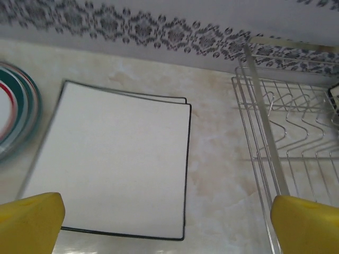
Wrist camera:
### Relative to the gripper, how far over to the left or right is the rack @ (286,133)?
right by 24.1cm

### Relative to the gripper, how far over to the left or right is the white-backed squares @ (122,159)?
left by 7.0cm

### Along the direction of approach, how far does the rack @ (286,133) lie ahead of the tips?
~30.6cm

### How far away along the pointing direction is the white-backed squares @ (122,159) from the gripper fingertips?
~20.0cm

